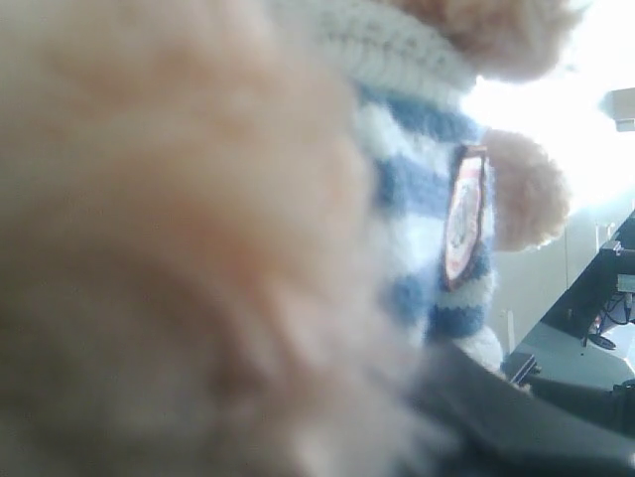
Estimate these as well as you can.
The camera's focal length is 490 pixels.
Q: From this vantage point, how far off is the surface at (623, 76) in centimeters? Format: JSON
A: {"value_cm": 122.5}
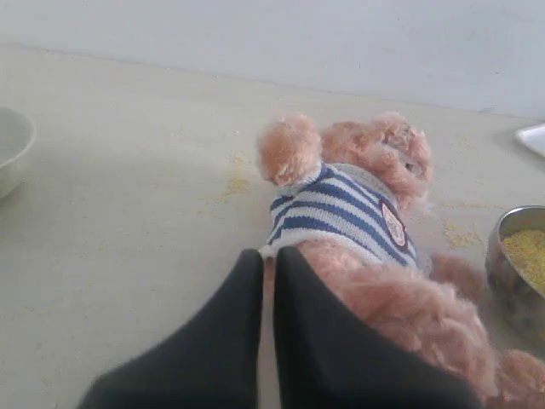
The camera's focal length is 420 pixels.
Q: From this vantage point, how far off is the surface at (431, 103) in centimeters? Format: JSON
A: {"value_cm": 67.5}
